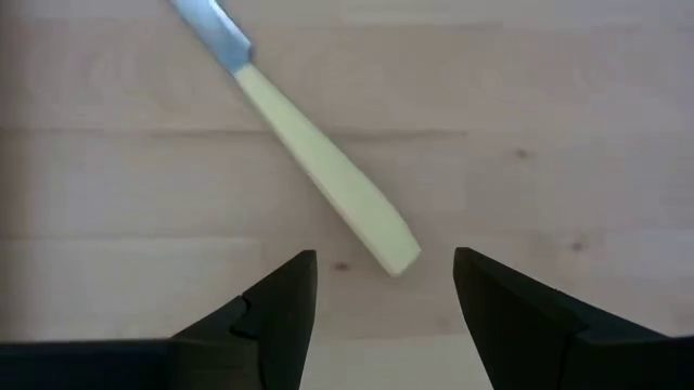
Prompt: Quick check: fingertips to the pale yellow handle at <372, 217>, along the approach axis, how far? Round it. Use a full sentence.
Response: The forward offset of the pale yellow handle at <372, 217> from the gripper's fingertips along the gripper's pointing direction is 4 centimeters.

